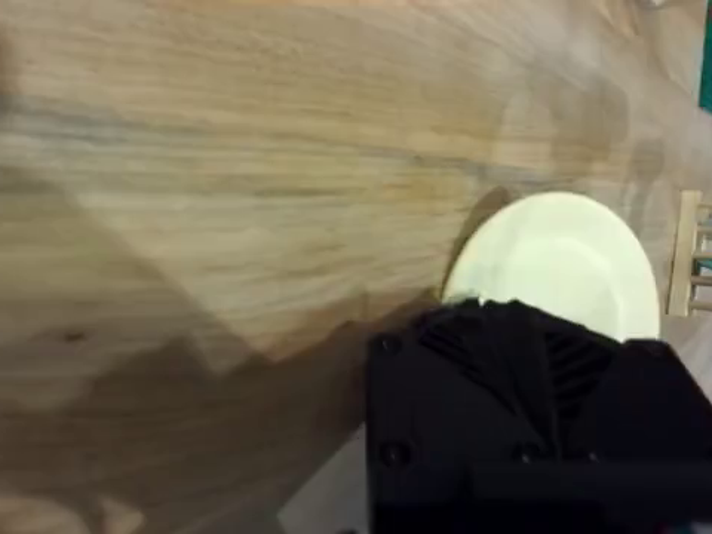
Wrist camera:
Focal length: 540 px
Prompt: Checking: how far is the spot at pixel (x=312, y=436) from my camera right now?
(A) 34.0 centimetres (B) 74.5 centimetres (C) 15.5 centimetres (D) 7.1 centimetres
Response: C

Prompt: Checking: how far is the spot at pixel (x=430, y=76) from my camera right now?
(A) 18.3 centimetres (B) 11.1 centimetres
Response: A

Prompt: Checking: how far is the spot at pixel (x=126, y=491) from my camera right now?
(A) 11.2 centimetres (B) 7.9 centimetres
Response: A

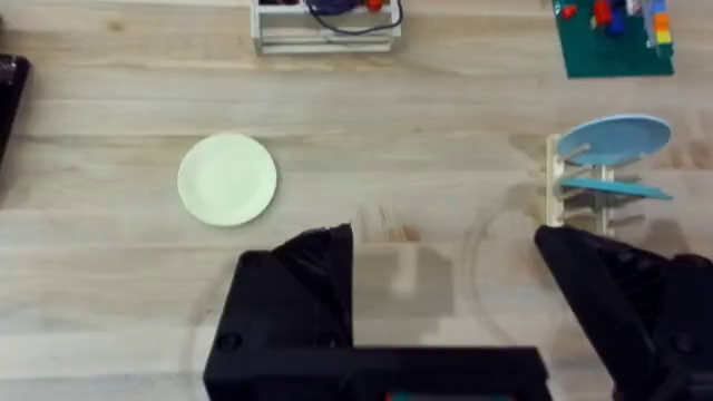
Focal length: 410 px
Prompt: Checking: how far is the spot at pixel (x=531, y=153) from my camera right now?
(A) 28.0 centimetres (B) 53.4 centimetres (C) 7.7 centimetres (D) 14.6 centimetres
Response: B

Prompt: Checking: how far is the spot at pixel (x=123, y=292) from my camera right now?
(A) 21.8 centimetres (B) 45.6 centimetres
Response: B

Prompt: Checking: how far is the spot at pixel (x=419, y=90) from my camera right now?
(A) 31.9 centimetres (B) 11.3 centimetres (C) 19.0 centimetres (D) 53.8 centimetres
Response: D

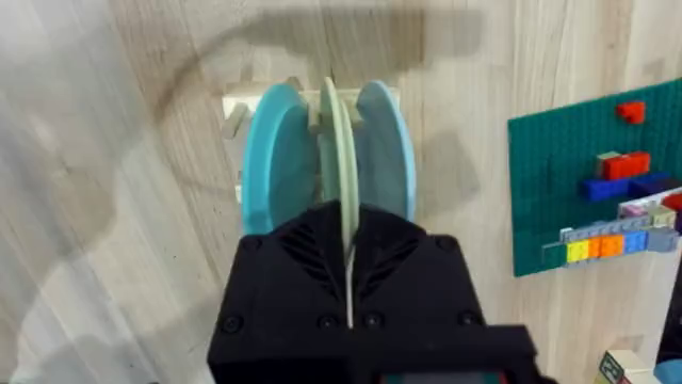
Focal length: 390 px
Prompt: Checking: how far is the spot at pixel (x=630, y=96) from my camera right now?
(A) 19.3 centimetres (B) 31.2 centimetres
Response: B

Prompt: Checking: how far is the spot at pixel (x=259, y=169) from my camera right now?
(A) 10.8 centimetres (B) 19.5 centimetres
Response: B

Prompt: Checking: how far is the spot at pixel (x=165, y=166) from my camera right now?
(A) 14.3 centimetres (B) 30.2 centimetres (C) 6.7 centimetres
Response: B

